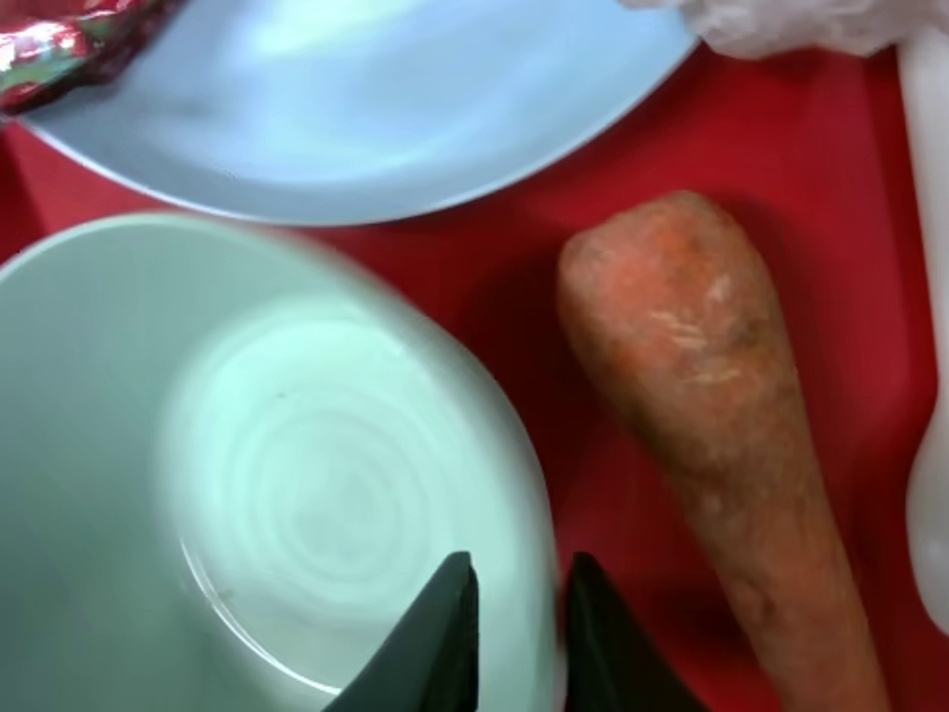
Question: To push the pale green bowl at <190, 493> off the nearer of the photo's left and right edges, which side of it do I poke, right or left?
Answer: right

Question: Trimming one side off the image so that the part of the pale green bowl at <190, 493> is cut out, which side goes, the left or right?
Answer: left

